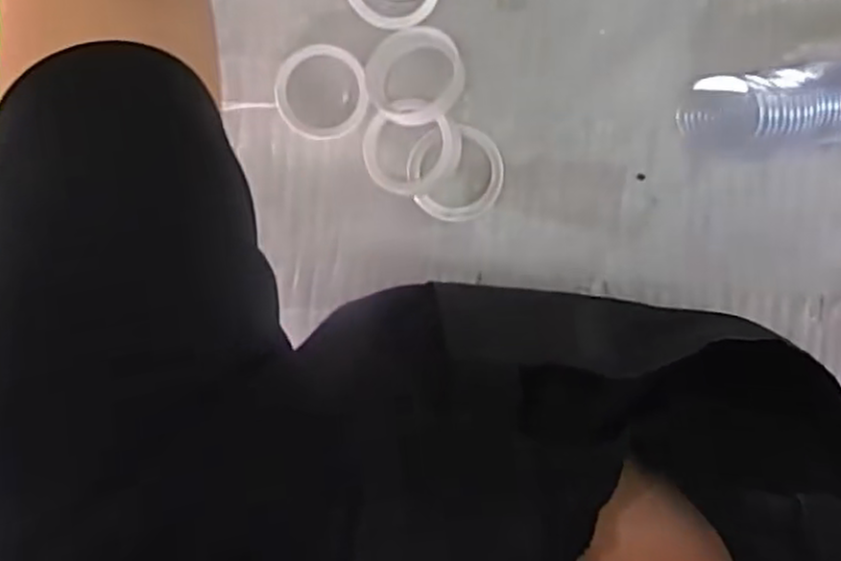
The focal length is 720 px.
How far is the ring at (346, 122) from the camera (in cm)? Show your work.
Opposite edges: (320, 43), (320, 141)
Actual span ≈ 5.5 cm
Apparent span = 141 - 43 = 98 px
Distance = focal length · actual span / apparent span = 720 · 5.5 / 98 = 40.4 cm
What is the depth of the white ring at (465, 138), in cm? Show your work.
Opposite edges: (457, 124), (457, 223)
Actual span ≈ 5.6 cm
Apparent span = 223 - 124 = 99 px
Distance = focal length · actual span / apparent span = 720 · 5.6 / 99 = 40.7 cm
